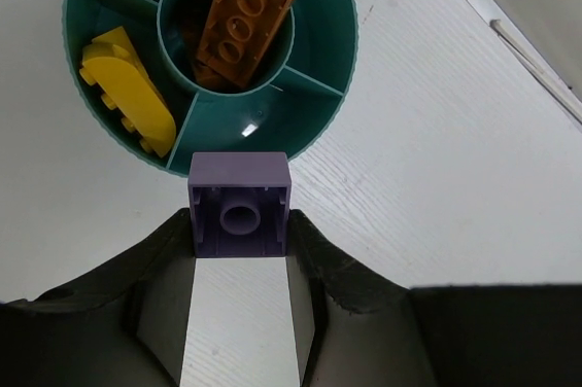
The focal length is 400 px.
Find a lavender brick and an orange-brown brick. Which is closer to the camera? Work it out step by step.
Lavender brick: at (239, 203), depth ≈ 12.9 cm
Orange-brown brick: at (244, 12), depth ≈ 18.0 cm
Comparison: 12.9 < 18.0
Closer: lavender brick
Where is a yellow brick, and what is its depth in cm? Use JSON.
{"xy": [127, 90], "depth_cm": 20.0}
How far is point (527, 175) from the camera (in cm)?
37.2
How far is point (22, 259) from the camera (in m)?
0.288
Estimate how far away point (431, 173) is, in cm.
34.9
